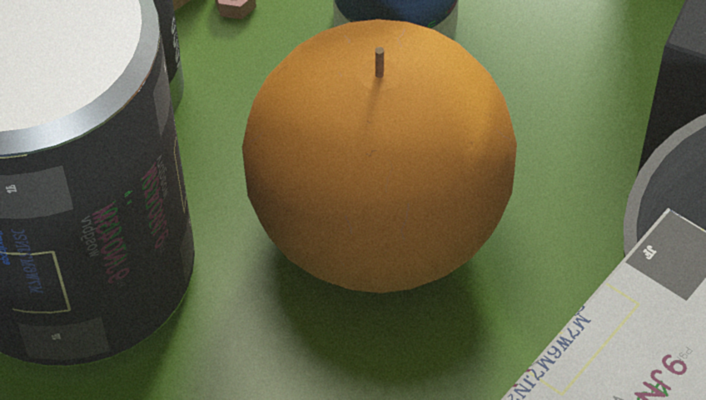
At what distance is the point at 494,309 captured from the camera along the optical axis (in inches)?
19.57

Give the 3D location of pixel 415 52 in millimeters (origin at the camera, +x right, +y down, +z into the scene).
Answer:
(18, -41, 462)

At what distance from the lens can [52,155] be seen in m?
0.404

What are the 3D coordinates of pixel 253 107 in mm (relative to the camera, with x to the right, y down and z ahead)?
(-29, -27, 476)

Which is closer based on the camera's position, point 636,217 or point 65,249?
point 636,217

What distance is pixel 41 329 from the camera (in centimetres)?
46.6

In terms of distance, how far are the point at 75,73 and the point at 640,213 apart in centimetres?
14.2

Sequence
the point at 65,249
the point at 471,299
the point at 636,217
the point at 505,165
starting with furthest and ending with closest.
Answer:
the point at 471,299
the point at 505,165
the point at 65,249
the point at 636,217

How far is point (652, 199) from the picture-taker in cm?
40.4

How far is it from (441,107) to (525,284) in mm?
77

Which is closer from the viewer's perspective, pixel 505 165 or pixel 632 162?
pixel 505 165

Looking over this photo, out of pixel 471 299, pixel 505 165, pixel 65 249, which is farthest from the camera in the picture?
pixel 471 299

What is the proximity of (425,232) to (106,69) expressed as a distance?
10.1 centimetres

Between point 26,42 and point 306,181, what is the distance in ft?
0.281

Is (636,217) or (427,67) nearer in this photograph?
(636,217)

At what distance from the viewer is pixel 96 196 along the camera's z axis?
1.391 ft

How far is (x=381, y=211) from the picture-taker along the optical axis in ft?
1.471

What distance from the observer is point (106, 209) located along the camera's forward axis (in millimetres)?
431

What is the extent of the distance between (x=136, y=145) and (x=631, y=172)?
17.7 centimetres

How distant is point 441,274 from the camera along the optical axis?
47.5cm

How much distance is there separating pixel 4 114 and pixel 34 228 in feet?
0.121

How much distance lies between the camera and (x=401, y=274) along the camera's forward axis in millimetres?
465

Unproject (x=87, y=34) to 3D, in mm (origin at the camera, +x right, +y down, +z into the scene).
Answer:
(-67, -42, 417)
